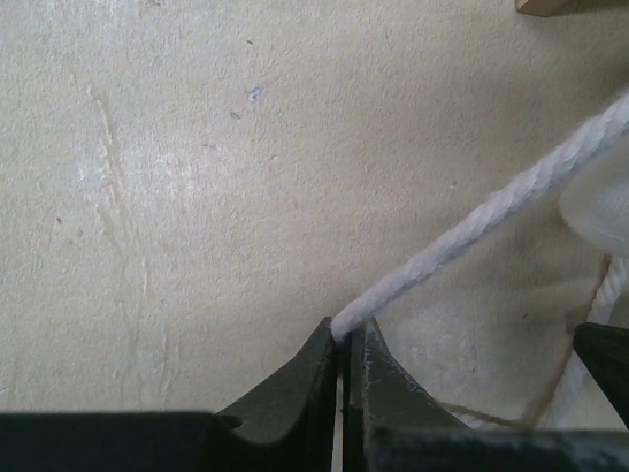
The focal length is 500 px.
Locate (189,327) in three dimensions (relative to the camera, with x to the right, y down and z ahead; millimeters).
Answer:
(-37, 27, 152)

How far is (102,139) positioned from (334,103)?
0.214 feet

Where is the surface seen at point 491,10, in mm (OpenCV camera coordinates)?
(51, -65, 137)

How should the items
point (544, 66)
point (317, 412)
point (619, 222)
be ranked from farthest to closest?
point (544, 66) > point (619, 222) > point (317, 412)

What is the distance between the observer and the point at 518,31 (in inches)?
5.42

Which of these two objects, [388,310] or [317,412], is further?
[388,310]

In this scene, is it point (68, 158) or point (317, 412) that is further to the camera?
point (68, 158)

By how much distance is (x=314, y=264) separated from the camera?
149 millimetres

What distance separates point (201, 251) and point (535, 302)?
104mm

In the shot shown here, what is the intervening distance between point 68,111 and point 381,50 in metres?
0.088

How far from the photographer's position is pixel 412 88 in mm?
141

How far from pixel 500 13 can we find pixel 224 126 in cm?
8.6

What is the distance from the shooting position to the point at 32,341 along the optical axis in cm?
15.4

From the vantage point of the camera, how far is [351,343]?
121 millimetres

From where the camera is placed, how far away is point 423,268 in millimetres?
144

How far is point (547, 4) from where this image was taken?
128 mm

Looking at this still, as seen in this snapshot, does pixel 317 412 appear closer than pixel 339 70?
Yes

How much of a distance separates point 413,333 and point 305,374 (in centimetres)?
6.4

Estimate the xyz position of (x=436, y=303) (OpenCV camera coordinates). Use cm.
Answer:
(3.8, 2.1, 15.0)

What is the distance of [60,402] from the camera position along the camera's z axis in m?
0.157

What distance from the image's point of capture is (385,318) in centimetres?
15.1

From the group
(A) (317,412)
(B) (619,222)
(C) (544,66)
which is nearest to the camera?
(A) (317,412)

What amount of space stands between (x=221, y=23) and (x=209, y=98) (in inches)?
0.81
